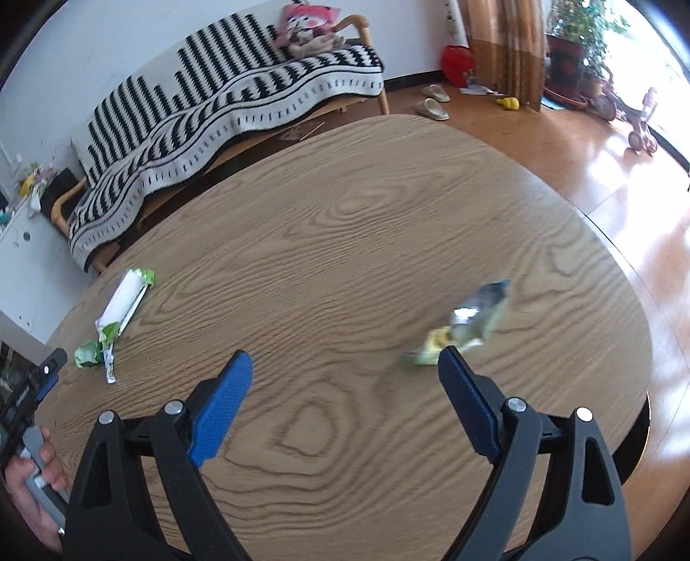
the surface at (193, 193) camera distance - 131.0 centimetres.
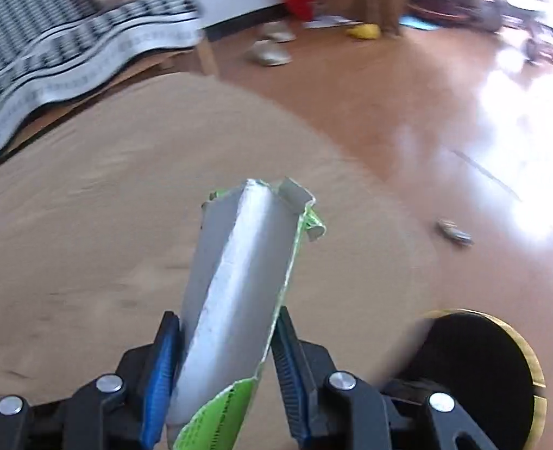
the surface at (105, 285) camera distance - 22.1 centimetres.
